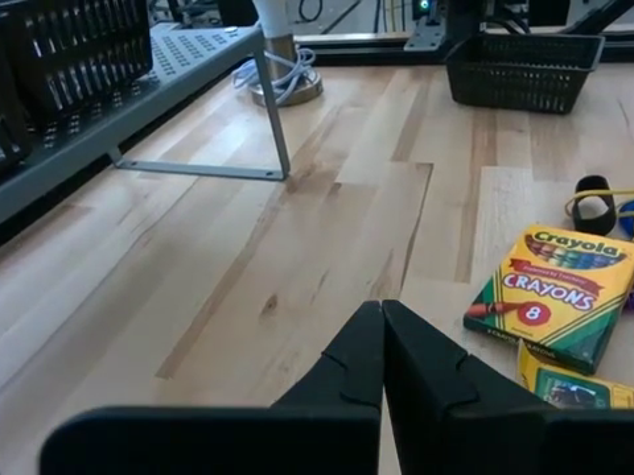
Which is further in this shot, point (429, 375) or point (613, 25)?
point (613, 25)

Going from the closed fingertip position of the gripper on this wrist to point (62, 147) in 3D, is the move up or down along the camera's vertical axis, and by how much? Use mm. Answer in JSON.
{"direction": "up", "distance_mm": 65}

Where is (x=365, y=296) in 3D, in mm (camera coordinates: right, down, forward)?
(33, 40, 289)

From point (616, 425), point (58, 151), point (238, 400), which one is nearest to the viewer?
point (616, 425)

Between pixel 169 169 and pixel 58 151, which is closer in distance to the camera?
pixel 58 151

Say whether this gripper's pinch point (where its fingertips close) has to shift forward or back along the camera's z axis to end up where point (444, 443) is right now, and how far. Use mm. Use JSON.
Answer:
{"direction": "back", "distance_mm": 49}

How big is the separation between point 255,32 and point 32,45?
0.203 meters

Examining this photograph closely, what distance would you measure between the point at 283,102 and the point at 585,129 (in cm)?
35.7

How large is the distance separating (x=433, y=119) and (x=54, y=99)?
0.379m

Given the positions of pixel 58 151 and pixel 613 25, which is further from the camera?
pixel 613 25

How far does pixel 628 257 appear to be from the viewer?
9.42 inches

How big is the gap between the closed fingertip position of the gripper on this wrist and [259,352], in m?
0.174

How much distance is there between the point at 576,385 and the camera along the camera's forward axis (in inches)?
7.91

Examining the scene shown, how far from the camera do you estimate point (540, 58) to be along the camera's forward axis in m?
0.518

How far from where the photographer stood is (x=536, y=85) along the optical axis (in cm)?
43.9

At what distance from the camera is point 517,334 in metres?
0.227

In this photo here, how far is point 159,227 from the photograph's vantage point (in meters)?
0.393

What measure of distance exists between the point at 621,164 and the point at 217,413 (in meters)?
0.435

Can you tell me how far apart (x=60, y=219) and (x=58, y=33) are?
0.262 meters

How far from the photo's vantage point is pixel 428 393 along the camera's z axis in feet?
0.217

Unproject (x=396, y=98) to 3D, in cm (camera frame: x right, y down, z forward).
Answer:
(10.3, -17.9, 54.8)

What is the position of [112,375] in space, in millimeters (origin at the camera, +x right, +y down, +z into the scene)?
(-126, 86, 271)

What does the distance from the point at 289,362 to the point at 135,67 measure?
204 millimetres

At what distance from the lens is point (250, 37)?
0.365m

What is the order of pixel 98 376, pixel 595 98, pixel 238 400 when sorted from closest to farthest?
pixel 238 400 → pixel 98 376 → pixel 595 98

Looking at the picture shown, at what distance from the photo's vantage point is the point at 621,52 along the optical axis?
1.736 ft

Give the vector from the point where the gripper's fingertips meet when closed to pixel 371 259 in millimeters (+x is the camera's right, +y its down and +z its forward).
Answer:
(24, -4, 208)
